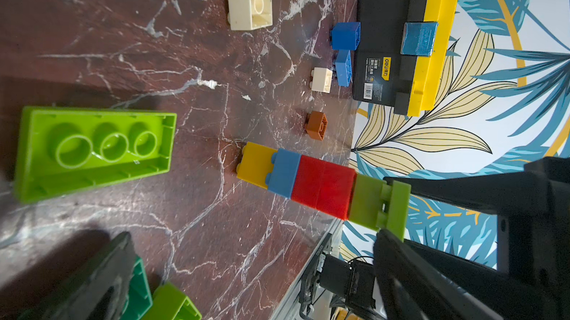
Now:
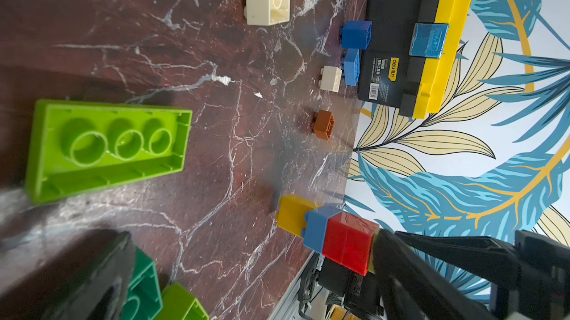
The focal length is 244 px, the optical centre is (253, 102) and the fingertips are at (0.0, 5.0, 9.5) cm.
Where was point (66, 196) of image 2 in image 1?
[53, 196]
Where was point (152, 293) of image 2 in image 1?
[141, 290]
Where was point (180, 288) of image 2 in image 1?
[173, 288]
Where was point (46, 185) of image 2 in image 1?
[33, 186]
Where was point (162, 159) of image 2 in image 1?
[148, 161]
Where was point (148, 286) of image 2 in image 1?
[137, 284]
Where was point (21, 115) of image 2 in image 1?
[9, 121]
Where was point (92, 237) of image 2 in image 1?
[82, 237]
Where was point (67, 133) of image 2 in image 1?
[53, 137]
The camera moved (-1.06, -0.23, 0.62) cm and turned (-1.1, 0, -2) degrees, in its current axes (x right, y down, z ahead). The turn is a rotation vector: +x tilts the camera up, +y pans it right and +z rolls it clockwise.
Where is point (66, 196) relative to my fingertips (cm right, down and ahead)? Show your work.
Match in image 1: (53, 196)
Lens distortion: small
Without the rotation = (53, 196) rotated by (1.1, 0, 2) degrees = (51, 184)
Parallax in x = 51 - 66 = -15 px
Pixels from centre = 51 - 253 = -202 px
Depth = (focal length · move right - pixels from centre · move ahead) / parallax = (244 · (-1.06) - (-202) · 0.62) / (-15) = (-258.64 - (-125.24)) / (-15) = -133.4 / (-15) = 8.9 cm
Right of the camera ≈ -6.9 cm
Down from the camera ≈ 3.2 cm
From the fingertips = (right, down, depth) - fingertips = (-6.9, 3.2, 8.9) - (0.0, 5.0, 9.5) = (-6.9, -1.8, -0.6) cm
Between the fingers? no
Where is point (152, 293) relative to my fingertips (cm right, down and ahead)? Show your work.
Match in image 1: (141, 290)
Lens distortion: small
Without the rotation = (141, 290) rotated by (1.1, 0, 2) degrees = (136, 279)
Parallax in x = 136 - 152 = -16 px
Pixels from centre = 136 - 253 = -117 px
Depth = (focal length · move right - pixels from centre · move ahead) / parallax = (244 · (-1.06) - (-117) · 0.62) / (-16) = (-258.64 - (-72.54)) / (-16) = -186.1 / (-16) = 11.6 cm
Right of the camera ≈ -4.9 cm
Down from the camera ≈ 8.5 cm
From the fingertips = (right, down, depth) - fingertips = (-4.9, 8.5, 11.6) - (0.0, 5.0, 9.5) = (-4.9, 3.5, 2.1) cm
Between the fingers? no
